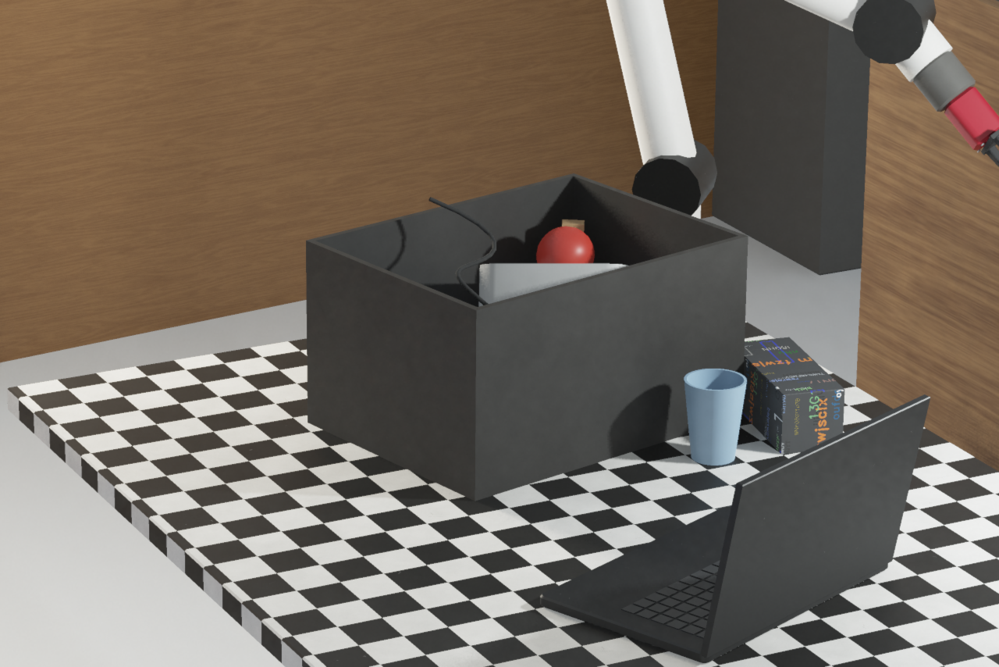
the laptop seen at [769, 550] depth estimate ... 3.7 m
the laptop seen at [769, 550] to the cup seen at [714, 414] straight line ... 0.5 m
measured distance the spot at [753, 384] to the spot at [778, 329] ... 2.8 m
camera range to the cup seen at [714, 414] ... 4.2 m
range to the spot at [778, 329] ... 7.1 m
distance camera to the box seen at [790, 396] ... 4.2 m
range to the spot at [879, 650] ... 3.7 m
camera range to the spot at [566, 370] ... 4.1 m
